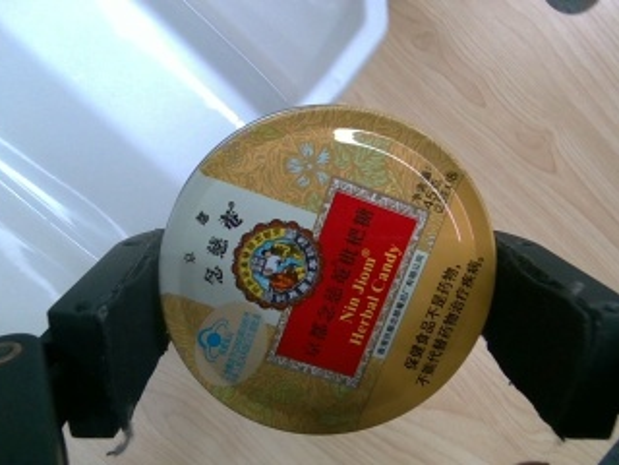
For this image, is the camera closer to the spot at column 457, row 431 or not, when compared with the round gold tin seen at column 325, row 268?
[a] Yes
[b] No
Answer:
[b]
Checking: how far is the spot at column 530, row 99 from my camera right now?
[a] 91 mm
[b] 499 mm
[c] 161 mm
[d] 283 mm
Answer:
[d]
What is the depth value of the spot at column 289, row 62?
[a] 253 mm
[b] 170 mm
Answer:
[a]
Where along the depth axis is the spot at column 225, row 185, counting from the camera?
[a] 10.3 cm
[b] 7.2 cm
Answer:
[b]
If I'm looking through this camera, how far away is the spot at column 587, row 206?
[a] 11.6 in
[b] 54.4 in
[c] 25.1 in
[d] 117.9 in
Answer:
[a]
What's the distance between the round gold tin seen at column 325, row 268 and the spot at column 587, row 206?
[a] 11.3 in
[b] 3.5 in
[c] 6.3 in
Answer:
[a]
